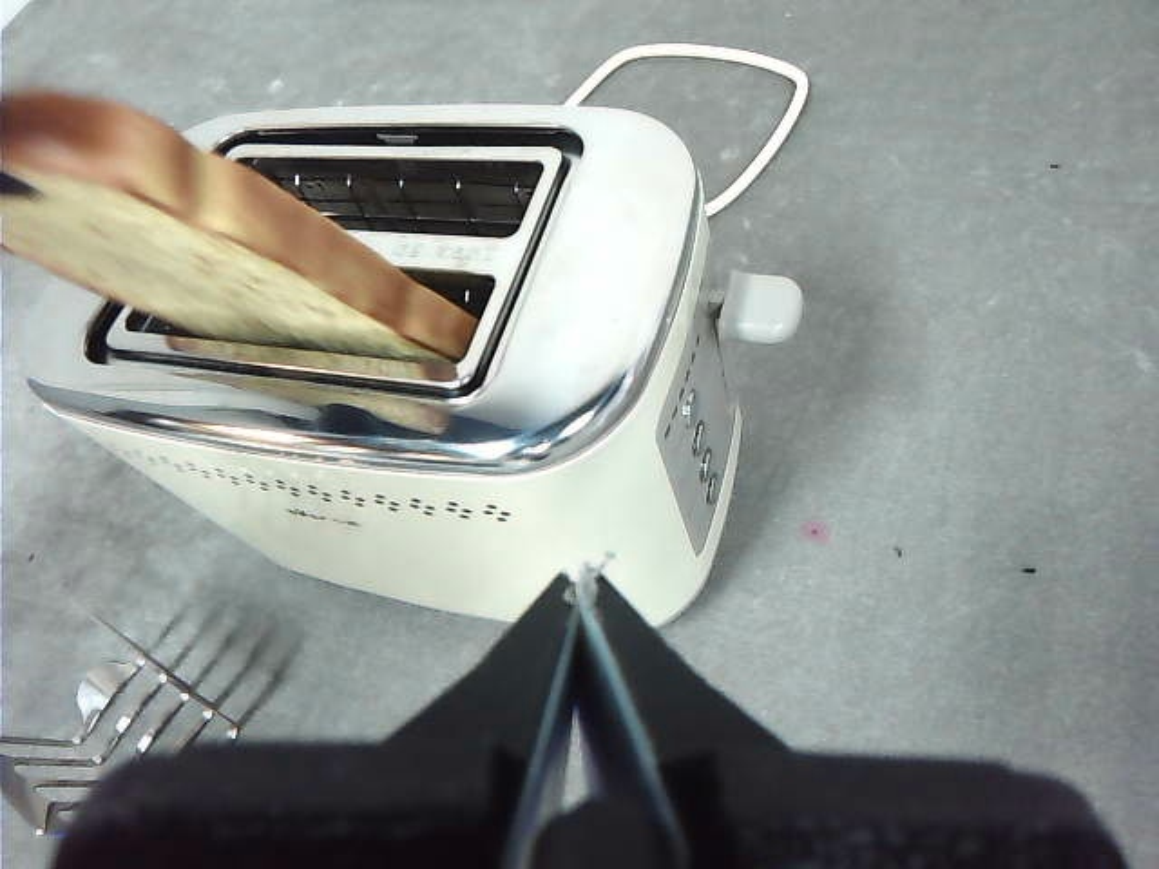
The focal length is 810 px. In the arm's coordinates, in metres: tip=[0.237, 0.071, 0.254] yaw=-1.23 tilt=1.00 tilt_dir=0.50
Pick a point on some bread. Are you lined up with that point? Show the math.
Bread: at (220, 254)
Going straight down, the gripper lands at: (729, 840)
Gap right in the image ≈ -0.094 m
Gap up in the image ≈ 0.095 m
Image right, in the arm's axes = (cos(yaw), sin(yaw)) = (cos(-1.23), sin(-1.23)) = (0.334, -0.942)
Image up, in the arm's axes = (-sin(yaw), cos(yaw)) = (0.942, 0.334)
Move = gap right × image right + gap up × image up = -0.094 × (0.334, -0.942) + 0.095 × (0.942, 0.334) = (0.058, 0.120) m
New position = tip + move = (0.237, 0.071) + (0.058, 0.120) = (0.295, 0.191) m
Distance to move = √(0.058² + 0.120²) = 0.133 m
Lined up (within 0.02 m)? 0.133 ≥ 0.02, so no
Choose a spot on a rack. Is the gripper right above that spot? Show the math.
Rack: at (109, 716)
Going straight down, the gripper lands at: (729, 840)
Gap right in the image ≈ -0.323 m
Gap up in the image ≈ 0.067 m
Image right, in the arm's axes = (cos(yaw), sin(yaw)) = (cos(-1.23), sin(-1.23)) = (0.334, -0.942)
Image up, in the arm's axes = (-sin(yaw), cos(yaw)) = (0.942, 0.334)
Move = gap right × image right + gap up × image up = -0.323 × (0.334, -0.942) + 0.067 × (0.942, 0.334) = (-0.045, 0.327) m
New position = tip + move = (0.237, 0.071) + (-0.045, 0.327) = (0.192, 0.398) m
Distance to move = √((-0.045)² + 0.327²) = 0.330 m
Lined up (within 0.02 m)? 0.330 ≥ 0.02, so no
